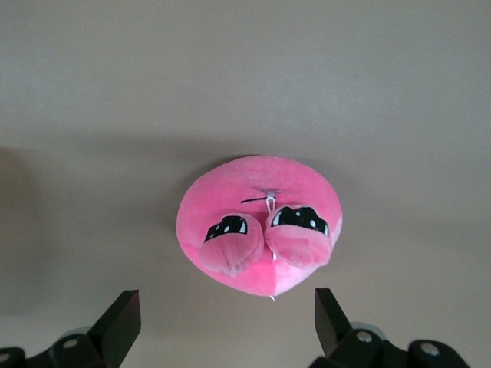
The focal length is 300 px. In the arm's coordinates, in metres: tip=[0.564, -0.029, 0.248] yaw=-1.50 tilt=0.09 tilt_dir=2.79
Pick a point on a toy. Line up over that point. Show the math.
Toy: pixel (258, 222)
Where the gripper would land: (235, 250)
Error right in the image ≈ 0.018 m
Error up in the image ≈ 0.011 m
Image right, in the arm's axes = (cos(yaw), sin(yaw)) = (cos(-1.50), sin(-1.50)) = (0.071, -0.997)
Image up, in the arm's axes = (-sin(yaw), cos(yaw)) = (0.997, 0.071)
Move = error right × image right + error up × image up = 0.018 × (0.071, -0.997) + 0.011 × (0.997, 0.071) = (0.012, -0.017) m
New position = tip + move = (0.564, -0.029) + (0.012, -0.017) = (0.576, -0.046) m
Distance to move = √(0.012² + (-0.017)²) = 0.021 m
Lined up before moving (within 0.02 m)? 0.021 ≥ 0.02, so no
